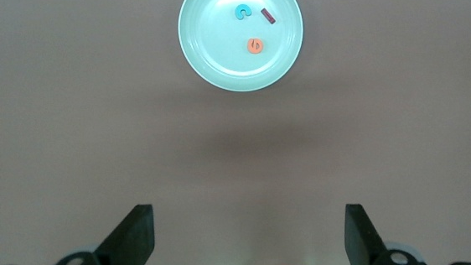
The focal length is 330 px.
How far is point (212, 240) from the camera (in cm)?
62.7
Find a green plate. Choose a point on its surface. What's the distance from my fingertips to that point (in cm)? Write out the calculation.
Where the fingertips would meet: at (250, 211), depth ≈ 16.4 cm
Green plate: at (216, 33), depth ≈ 53.0 cm
Forward = object depth − fingertip depth = 53.0 − 16.4 = 36.6 cm
Right of the fingertips ≈ -7.8 cm
Down from the fingertips ≈ -15.1 cm
Straight-line distance = √(forward² + right² + down²) = √(36.6² + (-7.8)² + (-15.1)²) = 40.4 cm
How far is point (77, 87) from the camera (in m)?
0.548
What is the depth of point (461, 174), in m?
0.619
